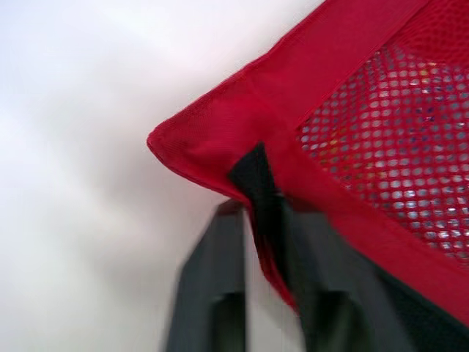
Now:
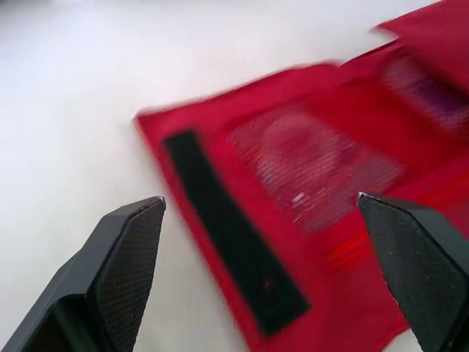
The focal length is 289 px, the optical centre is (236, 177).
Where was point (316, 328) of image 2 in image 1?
out of view
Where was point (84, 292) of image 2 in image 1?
on the gripper
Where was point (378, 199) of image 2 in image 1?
on the gripper
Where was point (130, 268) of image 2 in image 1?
on the gripper
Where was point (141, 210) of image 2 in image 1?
on the gripper
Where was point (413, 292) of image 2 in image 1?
on the gripper
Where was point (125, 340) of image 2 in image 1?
on the gripper
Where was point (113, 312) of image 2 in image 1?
on the gripper
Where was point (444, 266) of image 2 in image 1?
on the gripper
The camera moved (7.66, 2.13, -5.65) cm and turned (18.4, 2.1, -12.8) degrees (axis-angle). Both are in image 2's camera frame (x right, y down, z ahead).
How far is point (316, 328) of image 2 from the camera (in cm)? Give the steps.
Same point in image 1: out of view, so can't triangulate
Depth by eye: about 12.7 cm
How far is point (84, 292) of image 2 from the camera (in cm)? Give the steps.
Same point in image 1: it moves with the camera, so can't triangulate
Depth by eye: about 5.4 cm
